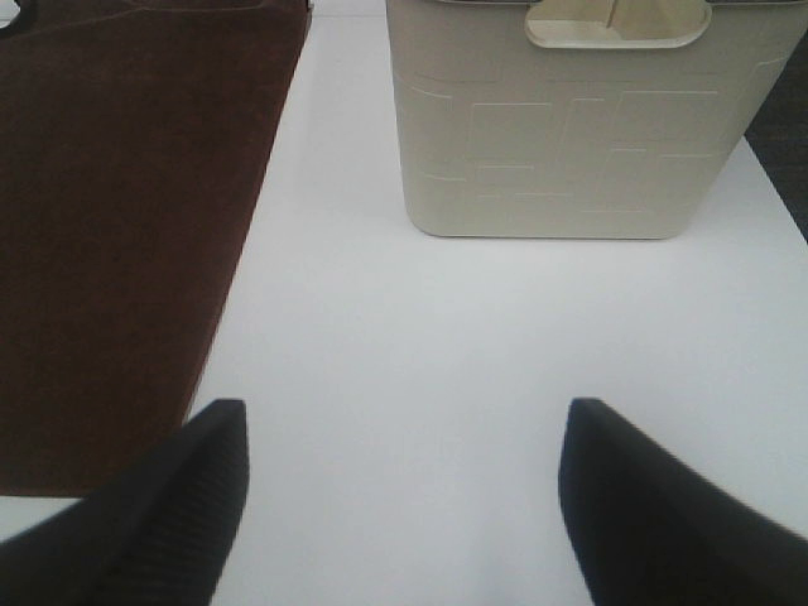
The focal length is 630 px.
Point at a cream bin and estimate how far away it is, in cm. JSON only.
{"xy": [568, 125], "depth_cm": 37.4}
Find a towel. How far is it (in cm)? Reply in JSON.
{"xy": [128, 229], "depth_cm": 47.6}
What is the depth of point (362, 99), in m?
0.577
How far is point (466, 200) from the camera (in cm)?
43.1
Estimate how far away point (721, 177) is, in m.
0.516
